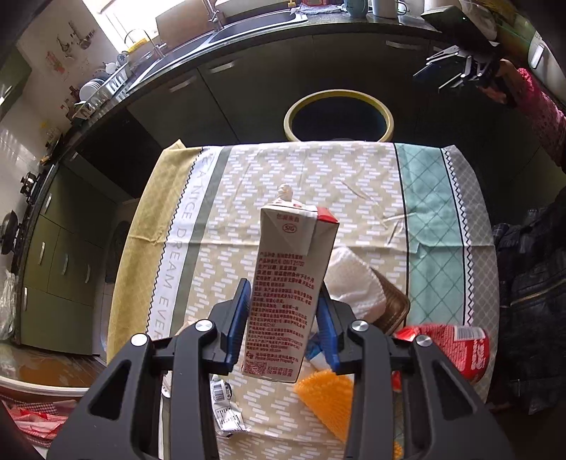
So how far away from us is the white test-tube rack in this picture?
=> I don't see the white test-tube rack anywhere in the frame.
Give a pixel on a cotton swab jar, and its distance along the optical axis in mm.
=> There isn't a cotton swab jar in this view.
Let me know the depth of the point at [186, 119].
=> 777 millimeters
